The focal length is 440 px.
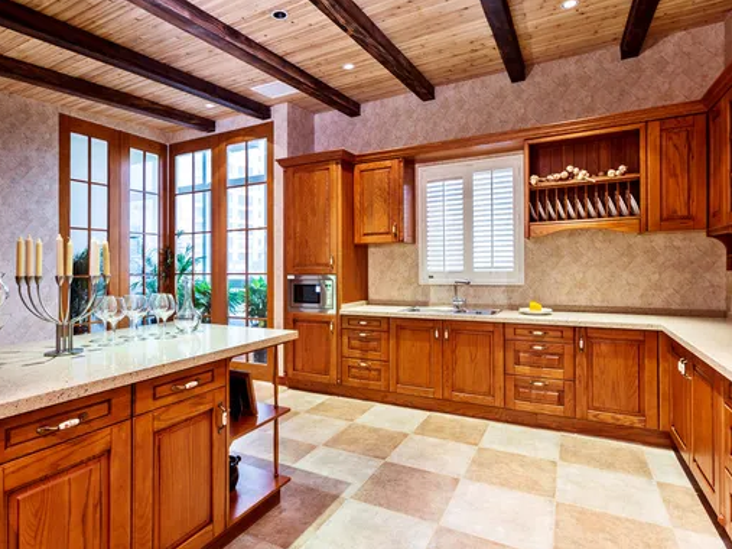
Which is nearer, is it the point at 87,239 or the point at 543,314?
the point at 543,314

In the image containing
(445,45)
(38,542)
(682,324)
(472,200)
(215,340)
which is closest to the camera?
(38,542)

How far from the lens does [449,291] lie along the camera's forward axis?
14.5 feet

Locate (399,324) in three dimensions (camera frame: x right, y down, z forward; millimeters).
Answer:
(297, 451, 4036)

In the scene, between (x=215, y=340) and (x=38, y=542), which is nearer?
(x=38, y=542)

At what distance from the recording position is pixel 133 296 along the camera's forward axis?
211cm

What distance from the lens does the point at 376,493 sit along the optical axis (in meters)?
2.52

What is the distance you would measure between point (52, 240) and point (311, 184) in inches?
111

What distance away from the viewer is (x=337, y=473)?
9.04ft

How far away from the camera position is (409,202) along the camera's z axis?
174 inches

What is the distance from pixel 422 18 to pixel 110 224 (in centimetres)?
409

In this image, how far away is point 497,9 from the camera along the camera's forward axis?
2871 mm

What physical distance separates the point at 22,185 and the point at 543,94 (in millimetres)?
5029

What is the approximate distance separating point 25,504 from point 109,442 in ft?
0.88

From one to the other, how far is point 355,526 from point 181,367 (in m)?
1.22

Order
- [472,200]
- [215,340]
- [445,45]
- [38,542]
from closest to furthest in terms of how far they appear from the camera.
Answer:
[38,542]
[215,340]
[445,45]
[472,200]

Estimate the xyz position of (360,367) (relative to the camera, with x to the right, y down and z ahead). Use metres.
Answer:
(-0.06, 0.89, 4.23)

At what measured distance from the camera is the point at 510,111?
4.13 meters

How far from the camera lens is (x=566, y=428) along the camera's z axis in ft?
11.4

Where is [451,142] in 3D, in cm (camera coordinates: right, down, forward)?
(75, -117, 395)

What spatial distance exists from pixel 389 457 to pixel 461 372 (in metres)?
1.08

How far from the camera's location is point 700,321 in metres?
3.19

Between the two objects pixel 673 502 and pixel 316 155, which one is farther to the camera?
pixel 316 155
